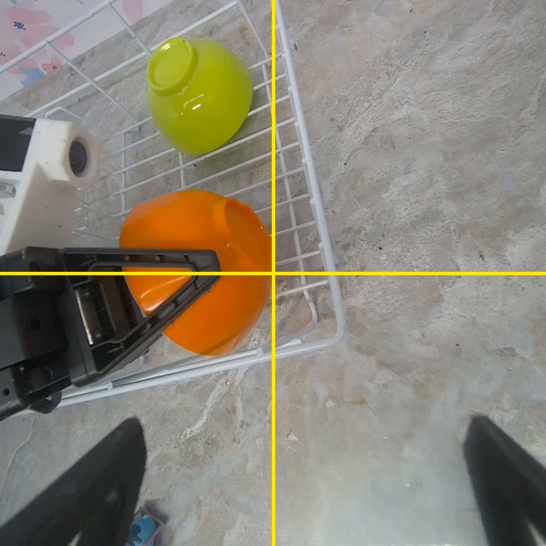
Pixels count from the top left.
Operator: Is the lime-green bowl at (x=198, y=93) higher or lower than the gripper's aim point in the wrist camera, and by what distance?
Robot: 64 mm up in the tool frame.
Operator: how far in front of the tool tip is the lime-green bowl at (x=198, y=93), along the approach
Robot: Approx. 274 mm.
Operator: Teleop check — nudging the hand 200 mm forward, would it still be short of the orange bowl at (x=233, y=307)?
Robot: Nope.
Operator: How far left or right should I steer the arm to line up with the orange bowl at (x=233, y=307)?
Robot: I'd say 43 mm to the left.
